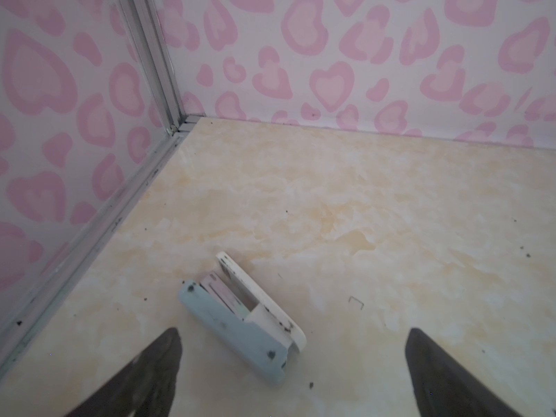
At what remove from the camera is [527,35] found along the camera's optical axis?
0.987ft

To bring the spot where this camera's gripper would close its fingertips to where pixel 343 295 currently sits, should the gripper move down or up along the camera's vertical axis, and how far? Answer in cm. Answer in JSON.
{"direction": "down", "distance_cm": 2.5}

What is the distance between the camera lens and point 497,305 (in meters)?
0.203

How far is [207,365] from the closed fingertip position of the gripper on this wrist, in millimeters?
123

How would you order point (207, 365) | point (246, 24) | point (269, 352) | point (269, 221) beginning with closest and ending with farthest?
point (269, 352) < point (207, 365) < point (269, 221) < point (246, 24)

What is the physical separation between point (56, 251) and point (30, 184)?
7.9 centimetres

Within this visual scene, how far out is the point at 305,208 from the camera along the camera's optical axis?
286 mm

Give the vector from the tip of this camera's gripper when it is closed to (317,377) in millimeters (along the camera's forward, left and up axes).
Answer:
(81, -25, -69)

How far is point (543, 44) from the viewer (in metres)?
0.304

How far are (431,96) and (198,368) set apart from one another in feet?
1.537

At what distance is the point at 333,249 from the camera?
247mm

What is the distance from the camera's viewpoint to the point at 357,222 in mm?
269

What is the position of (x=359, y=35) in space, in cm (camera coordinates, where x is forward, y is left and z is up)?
(33.9, -12.2, 23.9)

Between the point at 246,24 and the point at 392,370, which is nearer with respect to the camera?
the point at 392,370

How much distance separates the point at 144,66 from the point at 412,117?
459 mm

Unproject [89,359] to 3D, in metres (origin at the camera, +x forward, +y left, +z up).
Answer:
(0.189, 0.144, -0.109)

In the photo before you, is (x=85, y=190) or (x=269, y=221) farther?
(x=85, y=190)

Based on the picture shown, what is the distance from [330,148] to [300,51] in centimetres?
15.1

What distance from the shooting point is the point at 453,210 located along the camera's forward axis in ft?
0.915

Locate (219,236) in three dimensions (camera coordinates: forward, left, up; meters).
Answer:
(0.262, 0.063, -0.029)

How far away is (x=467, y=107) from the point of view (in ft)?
1.223

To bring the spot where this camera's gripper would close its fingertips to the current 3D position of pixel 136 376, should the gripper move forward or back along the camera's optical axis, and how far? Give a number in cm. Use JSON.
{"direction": "back", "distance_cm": 2.1}

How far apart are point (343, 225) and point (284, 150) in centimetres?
15.5

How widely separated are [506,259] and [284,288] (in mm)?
239

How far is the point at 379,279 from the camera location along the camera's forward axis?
224mm

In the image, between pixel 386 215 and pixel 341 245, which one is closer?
pixel 341 245

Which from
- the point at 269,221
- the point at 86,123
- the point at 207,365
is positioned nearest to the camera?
the point at 207,365
